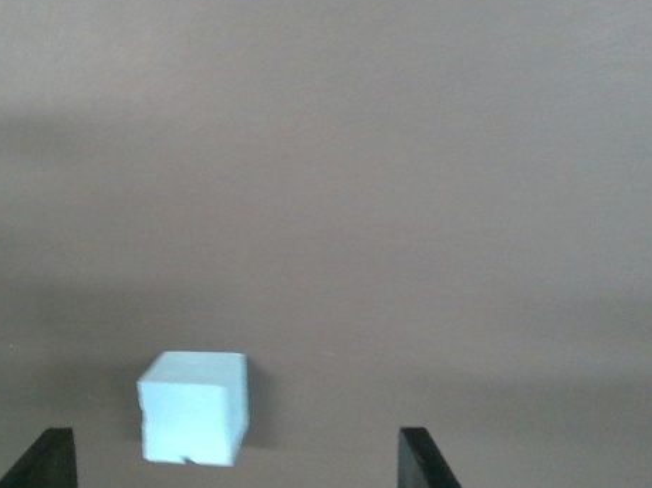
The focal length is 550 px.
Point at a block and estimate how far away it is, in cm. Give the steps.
Position in the image: (193, 396)
Opposite edges: (193, 352), (193, 461)
Size in the image = 461 - 352 = 109 px
True size: about 7.8 cm
Distance from the camera = focal length * true size / size in the image = 550 * 7.8 / 109 = 39.4 cm
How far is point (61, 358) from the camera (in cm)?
43.8
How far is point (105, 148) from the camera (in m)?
0.402
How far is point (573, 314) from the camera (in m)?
0.387
